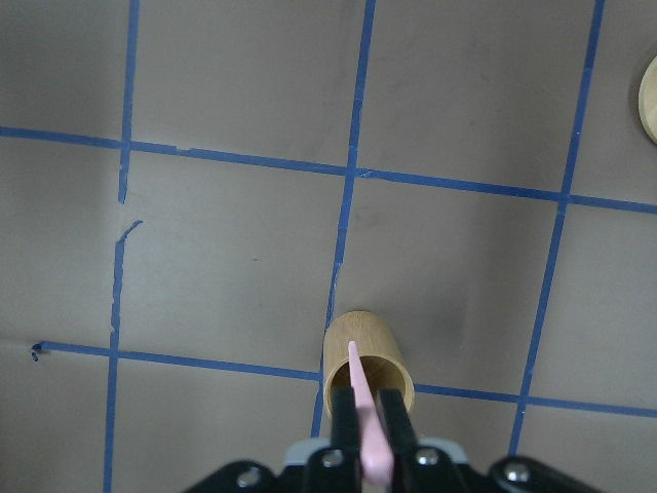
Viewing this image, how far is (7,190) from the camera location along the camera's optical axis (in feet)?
1.70

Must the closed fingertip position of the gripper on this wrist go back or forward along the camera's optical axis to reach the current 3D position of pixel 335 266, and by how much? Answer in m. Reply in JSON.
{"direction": "forward", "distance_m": 0.370}

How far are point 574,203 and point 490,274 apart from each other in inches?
4.62

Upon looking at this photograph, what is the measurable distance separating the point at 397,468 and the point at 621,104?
0.52 metres

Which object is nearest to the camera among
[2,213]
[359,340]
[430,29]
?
[359,340]

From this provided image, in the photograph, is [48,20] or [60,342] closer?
[48,20]

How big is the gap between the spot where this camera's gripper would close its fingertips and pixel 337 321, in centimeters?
36.7

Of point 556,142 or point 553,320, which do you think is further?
point 553,320

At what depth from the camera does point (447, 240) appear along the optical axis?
1.722 ft

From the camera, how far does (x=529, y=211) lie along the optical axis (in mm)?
519

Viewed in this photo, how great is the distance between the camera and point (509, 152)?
0.51 meters

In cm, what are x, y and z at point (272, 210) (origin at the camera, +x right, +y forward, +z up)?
(-6.3, 52.0, 4.0)

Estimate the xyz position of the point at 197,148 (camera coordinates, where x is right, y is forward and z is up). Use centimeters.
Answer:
(-14.2, 51.0, 10.5)

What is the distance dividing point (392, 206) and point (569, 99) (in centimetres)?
21.5

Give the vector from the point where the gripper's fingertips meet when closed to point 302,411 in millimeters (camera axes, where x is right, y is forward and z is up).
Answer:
(-45, 398, -135)

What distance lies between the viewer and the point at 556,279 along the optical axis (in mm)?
532

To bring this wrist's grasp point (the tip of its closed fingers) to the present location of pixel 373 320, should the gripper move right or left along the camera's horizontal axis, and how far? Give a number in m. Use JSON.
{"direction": "right", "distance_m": 0.033}

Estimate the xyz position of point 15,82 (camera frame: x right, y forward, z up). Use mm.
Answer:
(-332, 500, 173)

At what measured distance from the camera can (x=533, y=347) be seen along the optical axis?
1.788 ft

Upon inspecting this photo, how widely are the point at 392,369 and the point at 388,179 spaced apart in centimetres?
19.8

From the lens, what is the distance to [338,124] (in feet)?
1.66

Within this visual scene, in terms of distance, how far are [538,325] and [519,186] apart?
159 millimetres

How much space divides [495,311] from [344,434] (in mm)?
450

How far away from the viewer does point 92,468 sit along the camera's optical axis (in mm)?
572

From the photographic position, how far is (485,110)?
502mm

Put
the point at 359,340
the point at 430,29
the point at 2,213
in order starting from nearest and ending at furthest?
the point at 359,340 < the point at 430,29 < the point at 2,213

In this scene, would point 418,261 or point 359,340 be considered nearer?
point 359,340
